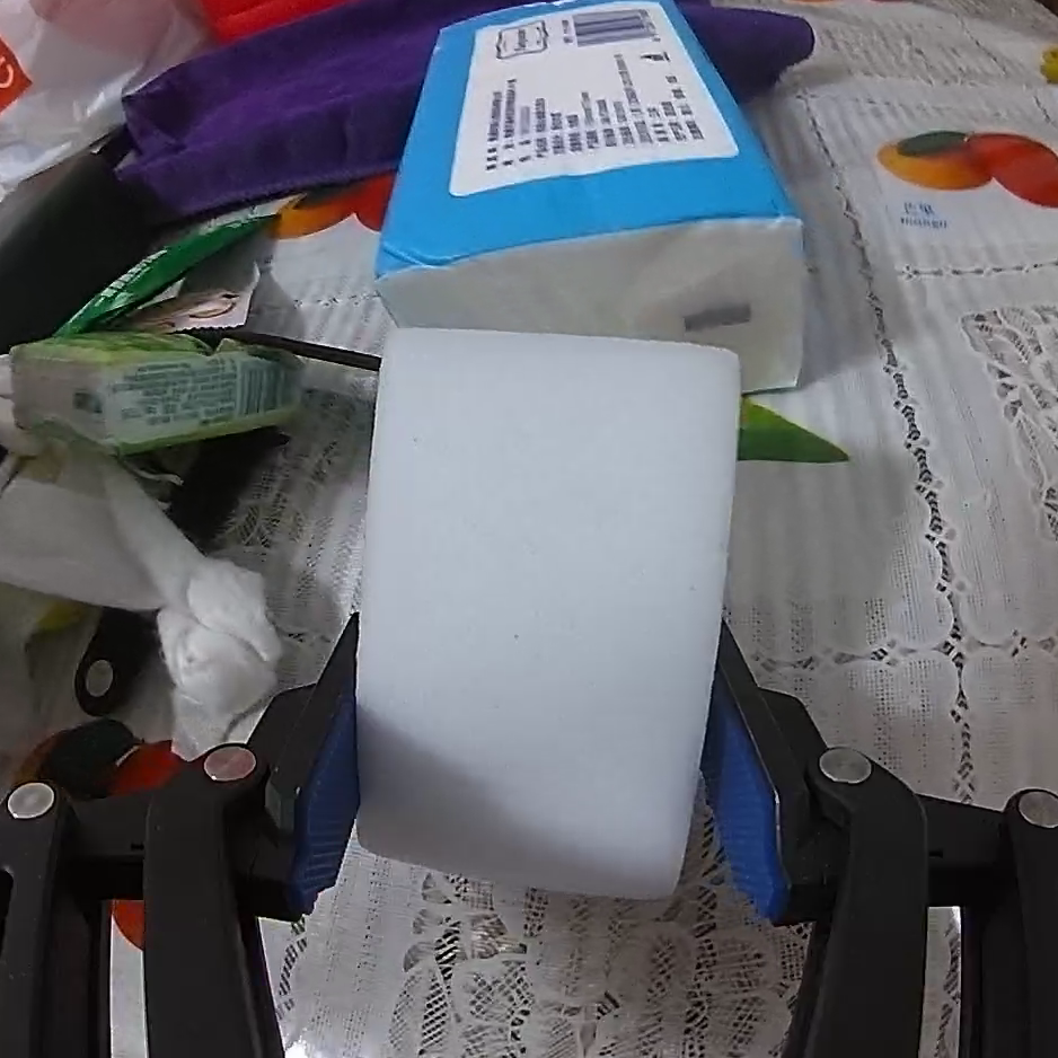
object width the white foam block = 0.049 meters.
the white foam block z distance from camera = 0.092 meters.
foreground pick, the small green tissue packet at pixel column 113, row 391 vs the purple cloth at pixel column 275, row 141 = The small green tissue packet.
